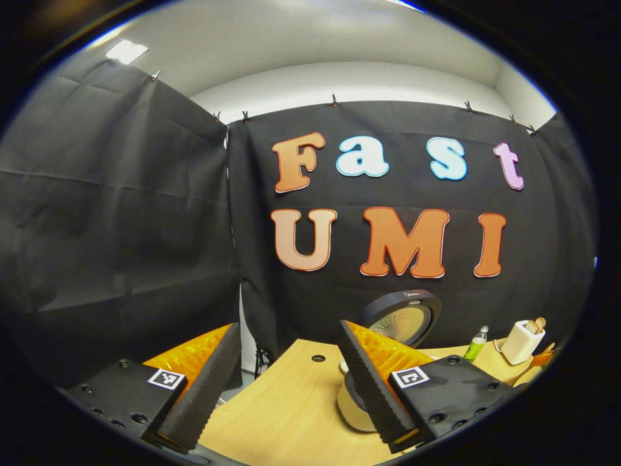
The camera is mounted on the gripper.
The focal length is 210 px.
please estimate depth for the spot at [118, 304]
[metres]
Around 0.38 m.
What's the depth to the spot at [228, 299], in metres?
Approximately 0.97 m.
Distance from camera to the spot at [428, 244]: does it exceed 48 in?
No
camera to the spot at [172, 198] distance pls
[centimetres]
It's roughly 68 cm from the lens.
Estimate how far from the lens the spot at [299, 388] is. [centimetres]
That's 48 cm.
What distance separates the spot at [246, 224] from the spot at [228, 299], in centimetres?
Best guess: 47 cm.
